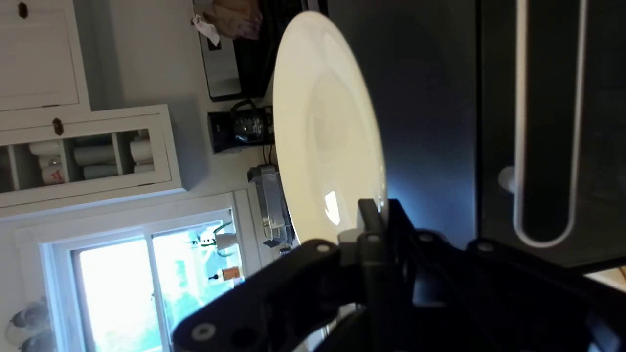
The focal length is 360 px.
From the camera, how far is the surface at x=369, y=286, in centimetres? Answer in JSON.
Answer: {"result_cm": 9.4}
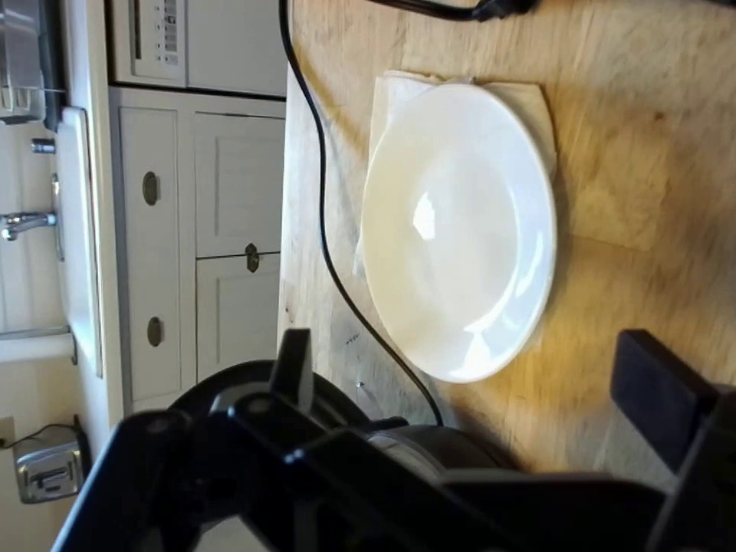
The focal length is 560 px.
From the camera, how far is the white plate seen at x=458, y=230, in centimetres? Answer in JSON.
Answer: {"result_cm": 34.3}
